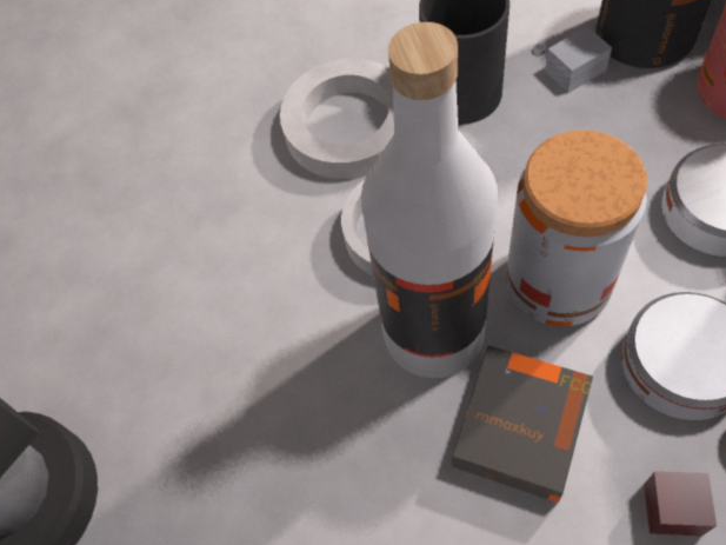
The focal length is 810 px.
Which of these is closer to the viewer: the block seen at [578, 59] or the jar seen at [573, 225]?
Answer:
the jar
What distance is the box seen at [523, 423] from the camera at?
Answer:
55.1 cm
Is it the case that the point at [601, 212] lies farther from the camera than the point at [501, 27]? Answer yes or no.
Answer:
no
